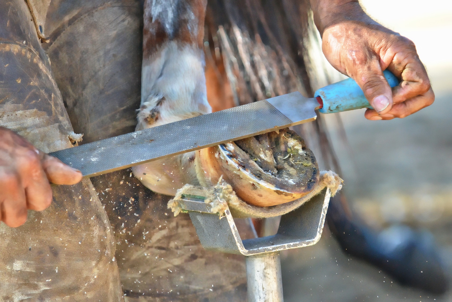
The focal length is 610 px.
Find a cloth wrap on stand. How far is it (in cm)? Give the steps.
Location: (243, 209)
Endpoints: (167, 205), (341, 187)
Apparent size = sqrt((341 - 167)^2 + (205 - 187)^2) = 175 px
Physical size ≈ 19.7 cm
Distance = focal length * physical size / apparent size = 610 * 19.7 / 175 = 68.7 cm
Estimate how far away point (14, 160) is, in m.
0.581
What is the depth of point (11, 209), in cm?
58.5
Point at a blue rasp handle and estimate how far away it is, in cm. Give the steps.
Location: (347, 95)
Endpoints: (318, 110), (398, 80)
Apparent size = sqrt((398 - 318)^2 + (110 - 80)^2) = 85 px
Physical size ≈ 10.2 cm
Distance = focal length * physical size / apparent size = 610 * 10.2 / 85 = 73.2 cm
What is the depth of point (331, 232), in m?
1.082
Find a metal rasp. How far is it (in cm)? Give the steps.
Location: (213, 128)
Endpoints: (53, 155), (397, 82)
Apparent size = sqrt((397 - 53)^2 + (155 - 82)^2) = 352 px
Physical size ≈ 39.7 cm
Distance = focal length * physical size / apparent size = 610 * 39.7 / 352 = 68.8 cm
